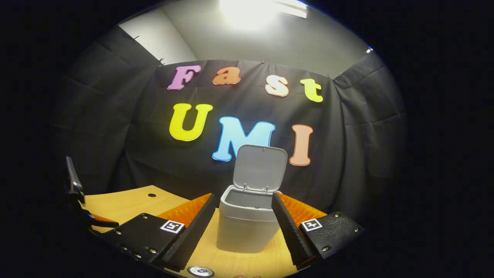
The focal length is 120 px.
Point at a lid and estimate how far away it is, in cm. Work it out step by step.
Location: (261, 160)
Edges: (235, 164), (284, 172)
Apparent size = √((284 - 235)² + (172 - 164)²) = 50 px
True size ≈ 19.1 cm
Distance = focal length × true size / apparent size = 120 × 19.1 / 50 = 45.8 cm
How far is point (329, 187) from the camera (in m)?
0.653
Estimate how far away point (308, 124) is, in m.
0.744
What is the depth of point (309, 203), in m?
0.651
